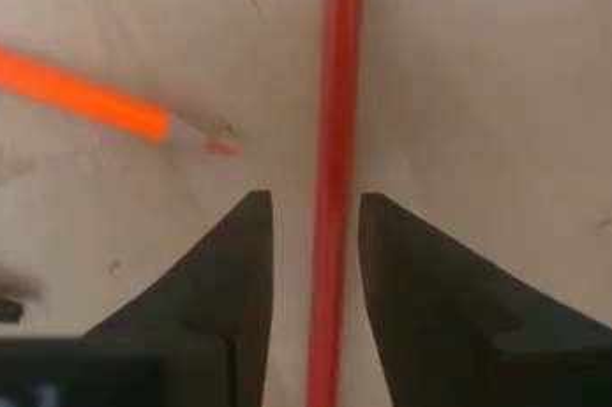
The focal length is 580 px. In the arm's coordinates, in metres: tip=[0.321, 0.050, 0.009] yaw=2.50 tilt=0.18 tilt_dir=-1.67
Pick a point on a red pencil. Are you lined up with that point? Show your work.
Red pencil: pixel (337, 78)
Going straight down, the gripper lands at: (324, 194)
Gap right in the picture ≈ 0.003 m
Gap up in the picture ≈ 0.026 m
Picture right, in the arm's axes = (cos(yaw), sin(yaw)) = (cos(2.50), sin(2.50)) = (-0.801, 0.598)
Picture up, in the arm's axes = (-sin(yaw), cos(yaw)) = (-0.598, -0.801)
Move = gap right × picture right + gap up × picture up = 0.003 × (-0.801, 0.598) + 0.026 × (-0.598, -0.801) = (-0.018, -0.019) m
Goal = tip + move = (0.321, 0.050) + (-0.018, -0.019) = (0.303, 0.031) m
Length of the move = √((-0.018)² + (-0.019)²) = 0.026 m
Lined up (within 0.02 m)? 0.026 ≥ 0.02, so no
